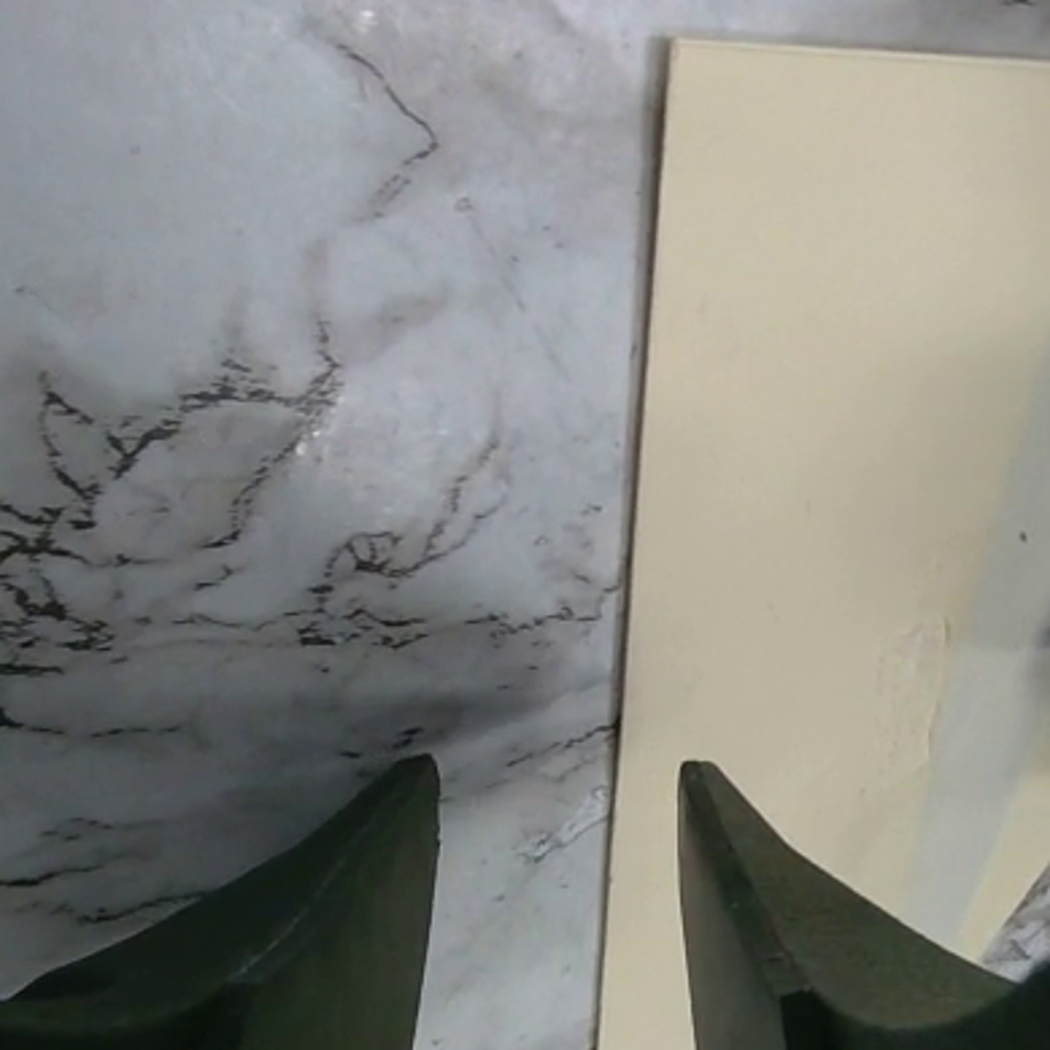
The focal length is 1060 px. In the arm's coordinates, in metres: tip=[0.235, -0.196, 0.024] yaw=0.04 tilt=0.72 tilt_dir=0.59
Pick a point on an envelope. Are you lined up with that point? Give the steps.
Envelope: pixel (927, 473)
Where the gripper would land if it went straight down: (501, 738)
Error right in the picture ≈ 0.088 m
Error up in the picture ≈ 0.023 m
Picture right, in the arm's axes = (cos(yaw), sin(yaw)) = (cos(0.04), sin(0.04)) = (0.999, 0.040)
Picture up, in the arm's axes = (-sin(yaw), cos(yaw)) = (-0.040, 0.999)
Move = error right × picture right + error up × picture up = 0.088 × (0.999, 0.040) + 0.023 × (-0.040, 0.999) = (0.087, 0.026) m
New position = tip + move = (0.235, -0.196) + (0.087, 0.026) = (0.322, -0.170) m
Distance to move = √(0.087² + 0.026²) = 0.091 m
Lined up (within 0.02 m)? 0.091 ≥ 0.02, so no
